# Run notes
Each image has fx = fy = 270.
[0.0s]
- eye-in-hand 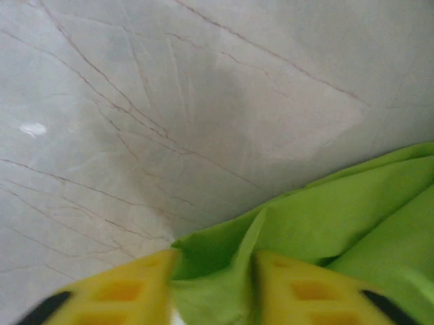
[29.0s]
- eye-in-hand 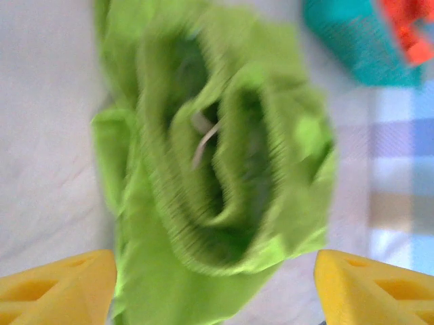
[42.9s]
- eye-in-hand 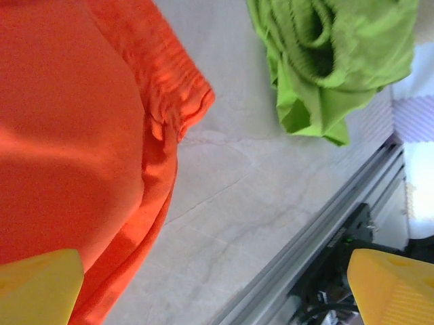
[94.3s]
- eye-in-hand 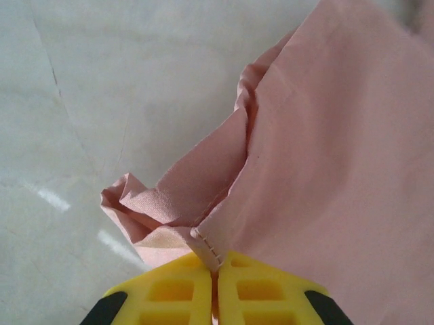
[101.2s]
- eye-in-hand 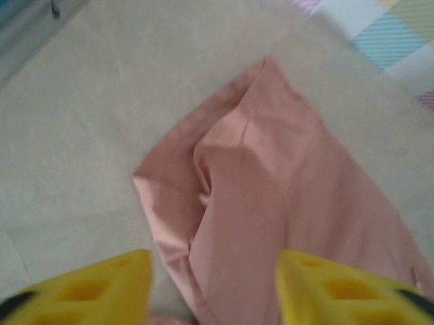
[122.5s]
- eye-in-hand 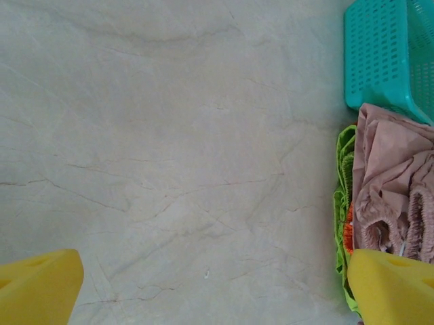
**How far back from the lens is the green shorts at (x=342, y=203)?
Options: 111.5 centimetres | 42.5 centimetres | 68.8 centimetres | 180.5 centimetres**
42.5 centimetres

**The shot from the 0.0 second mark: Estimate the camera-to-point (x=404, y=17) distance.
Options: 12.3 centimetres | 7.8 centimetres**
7.8 centimetres

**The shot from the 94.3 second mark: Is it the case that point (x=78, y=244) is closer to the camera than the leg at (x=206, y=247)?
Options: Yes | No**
No

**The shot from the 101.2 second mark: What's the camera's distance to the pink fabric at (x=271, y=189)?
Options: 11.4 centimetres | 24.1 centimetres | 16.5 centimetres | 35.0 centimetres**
35.0 centimetres

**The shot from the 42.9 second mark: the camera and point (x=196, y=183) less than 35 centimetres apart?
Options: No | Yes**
Yes

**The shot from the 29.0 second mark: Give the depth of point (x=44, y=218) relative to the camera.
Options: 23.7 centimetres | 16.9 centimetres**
16.9 centimetres

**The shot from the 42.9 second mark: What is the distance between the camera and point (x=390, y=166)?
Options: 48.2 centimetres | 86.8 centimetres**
48.2 centimetres

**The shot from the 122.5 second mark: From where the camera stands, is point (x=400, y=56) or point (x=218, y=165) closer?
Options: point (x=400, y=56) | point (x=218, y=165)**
point (x=218, y=165)

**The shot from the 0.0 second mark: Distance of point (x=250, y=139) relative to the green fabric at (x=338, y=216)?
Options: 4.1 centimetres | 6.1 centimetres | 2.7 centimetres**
4.1 centimetres

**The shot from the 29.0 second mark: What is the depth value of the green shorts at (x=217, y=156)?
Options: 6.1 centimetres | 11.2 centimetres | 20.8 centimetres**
20.8 centimetres

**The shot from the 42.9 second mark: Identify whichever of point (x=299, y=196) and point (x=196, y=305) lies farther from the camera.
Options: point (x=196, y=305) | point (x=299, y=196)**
point (x=299, y=196)

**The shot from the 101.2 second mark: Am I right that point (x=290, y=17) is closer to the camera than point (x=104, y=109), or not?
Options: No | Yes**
No

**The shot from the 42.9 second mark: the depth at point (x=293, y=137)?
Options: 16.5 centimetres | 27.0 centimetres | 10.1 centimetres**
27.0 centimetres

